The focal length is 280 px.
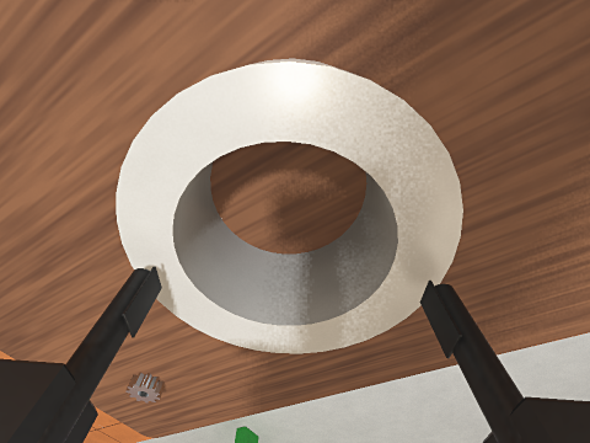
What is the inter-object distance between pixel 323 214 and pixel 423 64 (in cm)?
7.4

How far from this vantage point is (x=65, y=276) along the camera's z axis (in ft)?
0.546

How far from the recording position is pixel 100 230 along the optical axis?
0.487ft

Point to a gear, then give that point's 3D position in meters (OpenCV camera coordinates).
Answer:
(143, 385), at (-0.122, 0.131, 0.213)

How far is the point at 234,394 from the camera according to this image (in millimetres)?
234

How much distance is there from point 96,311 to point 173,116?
0.179 meters

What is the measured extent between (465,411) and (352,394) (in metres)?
0.687

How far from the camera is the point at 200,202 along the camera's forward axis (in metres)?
0.121

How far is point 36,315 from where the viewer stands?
186 millimetres

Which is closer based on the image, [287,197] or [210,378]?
[287,197]

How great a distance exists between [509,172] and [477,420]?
2.299m

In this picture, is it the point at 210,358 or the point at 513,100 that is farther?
the point at 210,358

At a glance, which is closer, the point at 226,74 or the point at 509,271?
the point at 226,74

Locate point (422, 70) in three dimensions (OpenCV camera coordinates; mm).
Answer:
(48, -58, 110)

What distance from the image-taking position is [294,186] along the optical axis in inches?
5.31

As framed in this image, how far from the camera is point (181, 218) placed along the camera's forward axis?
3.87 inches

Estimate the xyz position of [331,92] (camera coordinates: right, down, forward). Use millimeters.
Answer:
(8, -32, 70)

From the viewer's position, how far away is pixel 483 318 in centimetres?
18.1
